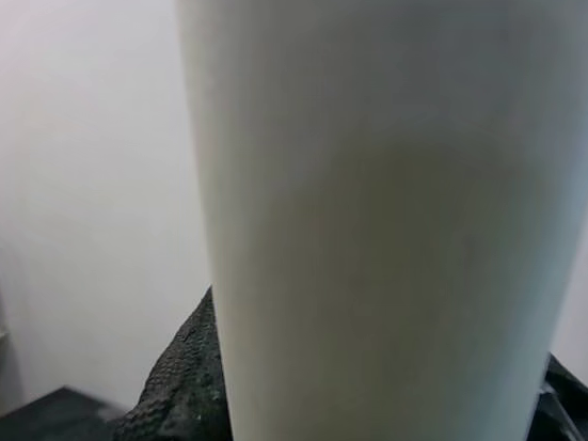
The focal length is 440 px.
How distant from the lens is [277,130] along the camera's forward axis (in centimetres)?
4.9

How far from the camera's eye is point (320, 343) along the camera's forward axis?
57 mm

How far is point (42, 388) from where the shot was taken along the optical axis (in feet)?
2.50

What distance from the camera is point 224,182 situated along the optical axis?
5.6 centimetres

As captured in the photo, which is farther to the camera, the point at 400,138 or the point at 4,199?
the point at 4,199

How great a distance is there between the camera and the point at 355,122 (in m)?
0.05

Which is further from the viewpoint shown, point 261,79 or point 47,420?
point 47,420

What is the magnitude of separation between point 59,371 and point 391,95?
0.84m

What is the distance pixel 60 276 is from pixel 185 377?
2.378ft

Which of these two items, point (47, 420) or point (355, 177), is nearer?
point (355, 177)

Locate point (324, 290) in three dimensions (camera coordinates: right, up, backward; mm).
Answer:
(4, -9, -54)

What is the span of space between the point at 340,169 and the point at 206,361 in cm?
3.6

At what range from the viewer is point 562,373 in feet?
0.21

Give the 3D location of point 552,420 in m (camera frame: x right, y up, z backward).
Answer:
(0.037, -0.029, -0.061)

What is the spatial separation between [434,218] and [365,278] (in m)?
0.01

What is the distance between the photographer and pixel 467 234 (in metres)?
0.05

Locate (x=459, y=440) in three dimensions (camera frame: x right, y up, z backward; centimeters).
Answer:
(2.3, -3.1, -5.9)

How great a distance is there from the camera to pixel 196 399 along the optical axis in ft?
0.20

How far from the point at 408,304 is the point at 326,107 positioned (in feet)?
0.08

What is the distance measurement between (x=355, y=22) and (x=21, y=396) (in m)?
0.97

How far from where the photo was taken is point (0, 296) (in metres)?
0.78
